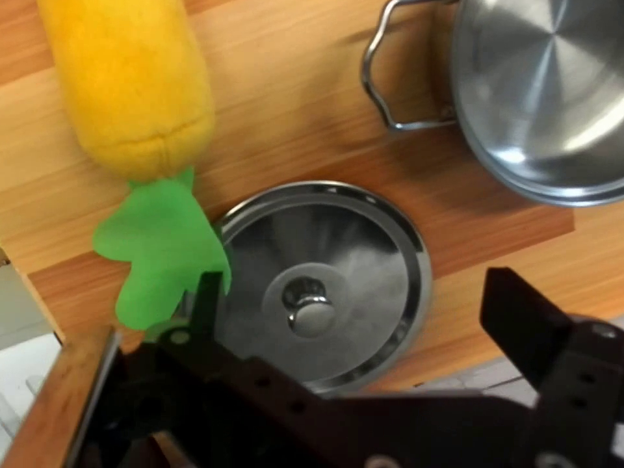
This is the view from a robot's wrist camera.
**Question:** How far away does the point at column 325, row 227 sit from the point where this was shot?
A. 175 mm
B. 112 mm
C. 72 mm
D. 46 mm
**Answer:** A.

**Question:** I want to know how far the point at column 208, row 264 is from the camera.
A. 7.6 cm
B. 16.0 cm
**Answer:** B.

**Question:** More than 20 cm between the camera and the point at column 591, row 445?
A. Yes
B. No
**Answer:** B.

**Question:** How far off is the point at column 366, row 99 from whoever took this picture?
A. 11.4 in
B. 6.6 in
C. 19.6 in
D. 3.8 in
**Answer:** B.

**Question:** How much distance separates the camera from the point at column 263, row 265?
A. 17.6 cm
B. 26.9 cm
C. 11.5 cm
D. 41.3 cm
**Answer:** A.

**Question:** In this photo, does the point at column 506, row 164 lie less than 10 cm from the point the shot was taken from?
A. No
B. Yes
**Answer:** A.

